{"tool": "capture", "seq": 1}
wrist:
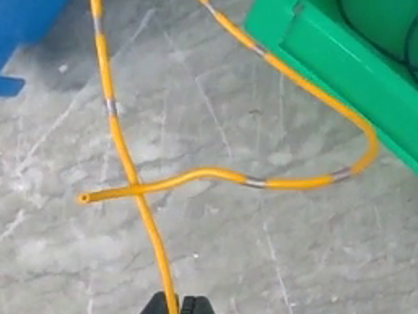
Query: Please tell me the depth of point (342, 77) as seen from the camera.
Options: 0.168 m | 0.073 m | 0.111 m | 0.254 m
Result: 0.254 m
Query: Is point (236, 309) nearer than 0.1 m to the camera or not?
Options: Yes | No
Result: No
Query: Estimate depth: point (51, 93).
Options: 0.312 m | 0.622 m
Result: 0.312 m
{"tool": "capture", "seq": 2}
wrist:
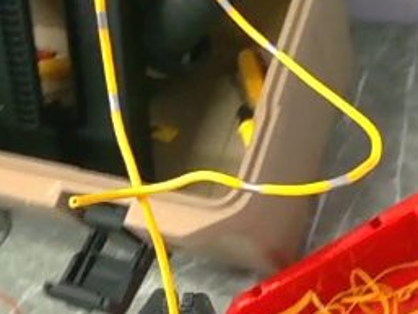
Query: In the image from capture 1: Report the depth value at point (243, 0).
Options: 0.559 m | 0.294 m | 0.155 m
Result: 0.294 m
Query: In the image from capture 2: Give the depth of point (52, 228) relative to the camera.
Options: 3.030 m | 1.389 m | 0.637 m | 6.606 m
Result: 0.637 m
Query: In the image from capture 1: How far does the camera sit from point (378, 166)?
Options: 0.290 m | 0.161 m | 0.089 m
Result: 0.290 m
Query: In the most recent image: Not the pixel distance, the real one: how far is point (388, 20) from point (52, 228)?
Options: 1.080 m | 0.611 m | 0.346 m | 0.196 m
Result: 0.346 m
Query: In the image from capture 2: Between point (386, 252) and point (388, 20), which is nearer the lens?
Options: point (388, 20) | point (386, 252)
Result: point (386, 252)
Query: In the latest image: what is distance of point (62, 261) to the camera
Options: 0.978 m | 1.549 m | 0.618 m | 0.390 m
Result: 0.618 m
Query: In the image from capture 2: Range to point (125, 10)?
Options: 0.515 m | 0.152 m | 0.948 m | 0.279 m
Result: 0.515 m
